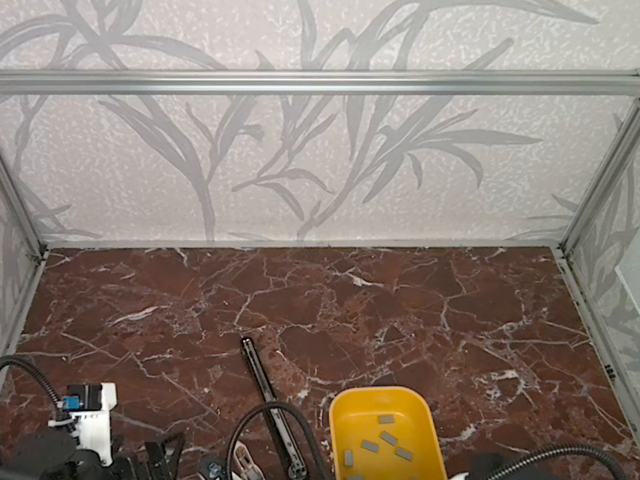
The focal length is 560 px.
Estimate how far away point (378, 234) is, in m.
1.27
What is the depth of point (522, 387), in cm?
101.6
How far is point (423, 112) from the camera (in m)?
1.04
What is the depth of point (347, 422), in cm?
95.0
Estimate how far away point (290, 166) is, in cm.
113.2
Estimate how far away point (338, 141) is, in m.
1.09
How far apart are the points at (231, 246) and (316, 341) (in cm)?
31.1
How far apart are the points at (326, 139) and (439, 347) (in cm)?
45.5
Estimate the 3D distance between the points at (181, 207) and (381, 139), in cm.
44.1
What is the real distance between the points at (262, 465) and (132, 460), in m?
0.35
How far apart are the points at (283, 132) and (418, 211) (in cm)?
36.0
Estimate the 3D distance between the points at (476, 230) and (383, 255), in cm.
23.0
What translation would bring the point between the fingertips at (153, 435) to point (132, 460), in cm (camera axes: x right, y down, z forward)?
0.2, 0.0, -10.7
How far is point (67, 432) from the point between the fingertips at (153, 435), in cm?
18.2
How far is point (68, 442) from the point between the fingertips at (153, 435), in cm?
19.3
